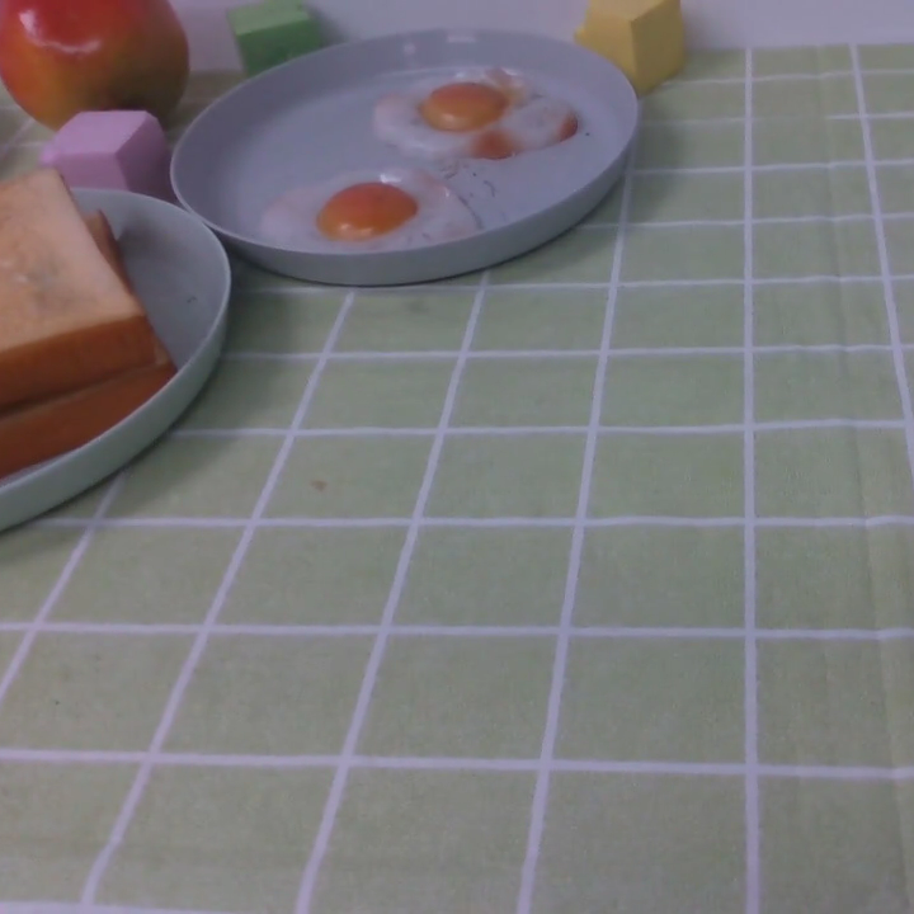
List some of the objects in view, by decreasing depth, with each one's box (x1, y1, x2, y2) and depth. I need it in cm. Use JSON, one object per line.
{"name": "gray plate", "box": [171, 30, 640, 286], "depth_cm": 50.9}
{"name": "fried egg", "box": [373, 67, 579, 161], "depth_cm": 49.2}
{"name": "fried egg", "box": [259, 166, 480, 254], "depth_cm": 44.1}
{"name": "pink block", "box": [41, 110, 175, 202], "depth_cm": 43.9}

